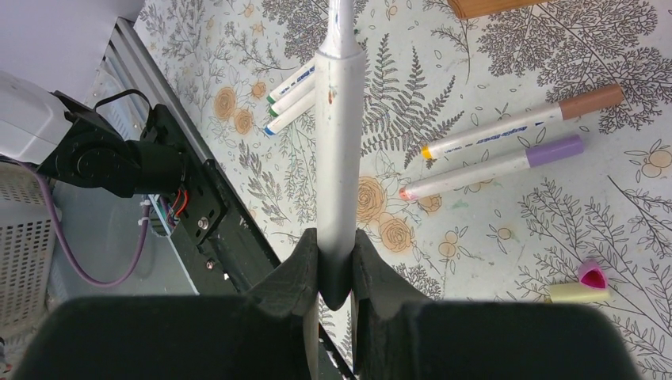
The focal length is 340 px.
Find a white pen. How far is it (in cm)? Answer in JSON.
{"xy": [337, 142], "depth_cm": 9.3}
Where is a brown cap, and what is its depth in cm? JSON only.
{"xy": [590, 101], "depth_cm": 20.3}
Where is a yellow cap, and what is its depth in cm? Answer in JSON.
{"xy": [574, 293], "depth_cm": 20.5}
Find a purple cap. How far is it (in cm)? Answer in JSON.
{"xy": [555, 150], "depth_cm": 21.3}
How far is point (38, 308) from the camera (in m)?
0.695
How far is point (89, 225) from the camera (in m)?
0.595
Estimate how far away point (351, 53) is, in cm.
8.1
